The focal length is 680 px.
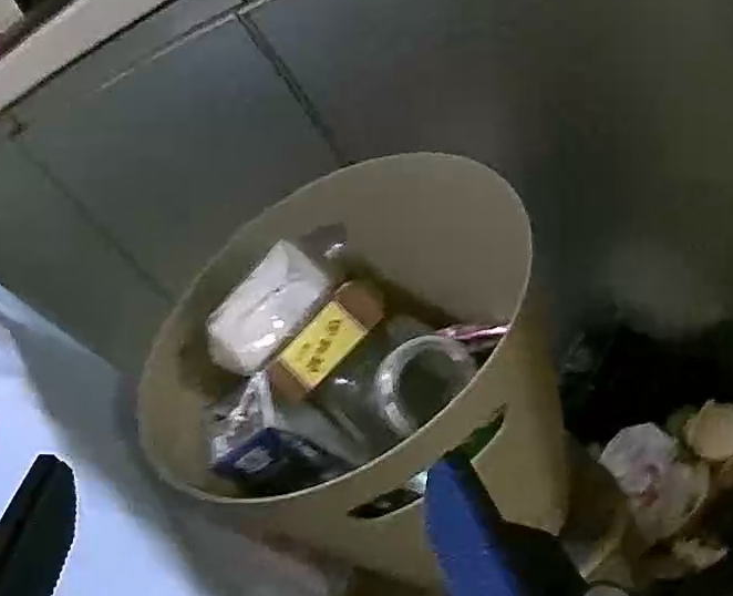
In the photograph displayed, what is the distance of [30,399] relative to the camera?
1.119 ft

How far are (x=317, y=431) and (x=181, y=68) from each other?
15.19 inches

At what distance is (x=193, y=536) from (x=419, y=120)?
1.282 feet

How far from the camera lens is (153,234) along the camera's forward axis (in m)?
0.782

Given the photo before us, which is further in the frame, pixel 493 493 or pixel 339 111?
pixel 339 111

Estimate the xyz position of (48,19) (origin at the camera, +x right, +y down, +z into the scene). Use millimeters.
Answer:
(-322, -295, 613)

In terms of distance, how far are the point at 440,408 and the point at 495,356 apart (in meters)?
0.035

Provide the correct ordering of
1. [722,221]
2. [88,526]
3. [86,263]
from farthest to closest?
[86,263] → [722,221] → [88,526]

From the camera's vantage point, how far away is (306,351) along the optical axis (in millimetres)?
317

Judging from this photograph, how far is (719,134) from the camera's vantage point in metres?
0.456

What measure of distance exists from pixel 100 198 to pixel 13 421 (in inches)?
18.80

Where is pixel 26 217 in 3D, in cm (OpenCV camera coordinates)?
(-45.9, -11.2, 84.2)

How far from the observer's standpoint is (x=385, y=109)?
54.2 cm

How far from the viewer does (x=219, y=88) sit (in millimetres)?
574

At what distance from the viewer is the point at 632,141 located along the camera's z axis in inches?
19.21

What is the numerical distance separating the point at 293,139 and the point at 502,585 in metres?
0.544

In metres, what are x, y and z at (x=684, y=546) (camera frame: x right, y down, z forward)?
(0.296, 0.218, 0.541)

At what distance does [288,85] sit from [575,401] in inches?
16.24

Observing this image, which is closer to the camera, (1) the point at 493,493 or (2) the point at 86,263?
(1) the point at 493,493

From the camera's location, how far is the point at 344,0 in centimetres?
47.1

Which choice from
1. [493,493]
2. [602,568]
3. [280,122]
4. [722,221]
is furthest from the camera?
[280,122]

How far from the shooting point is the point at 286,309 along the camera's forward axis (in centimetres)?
32.0

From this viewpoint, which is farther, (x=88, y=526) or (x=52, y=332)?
(x=52, y=332)
